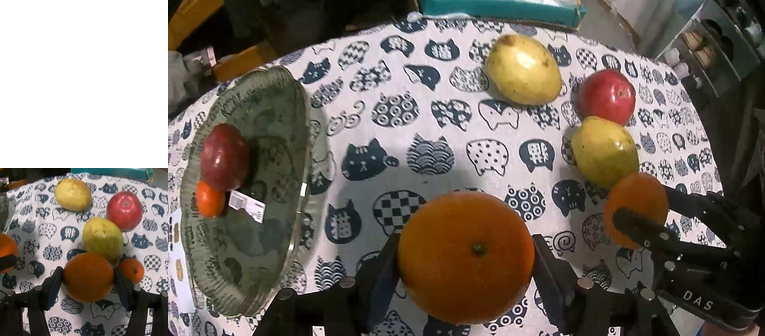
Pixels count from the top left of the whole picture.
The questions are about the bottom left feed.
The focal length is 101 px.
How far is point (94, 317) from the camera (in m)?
0.13
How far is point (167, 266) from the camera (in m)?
0.16
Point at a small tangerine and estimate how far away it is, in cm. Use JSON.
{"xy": [132, 270], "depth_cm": 13.1}
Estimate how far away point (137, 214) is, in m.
0.15
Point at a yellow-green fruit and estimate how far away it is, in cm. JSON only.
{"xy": [103, 241], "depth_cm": 13.3}
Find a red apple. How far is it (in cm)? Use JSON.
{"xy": [124, 210], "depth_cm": 15.1}
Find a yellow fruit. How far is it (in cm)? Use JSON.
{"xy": [73, 194], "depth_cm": 16.8}
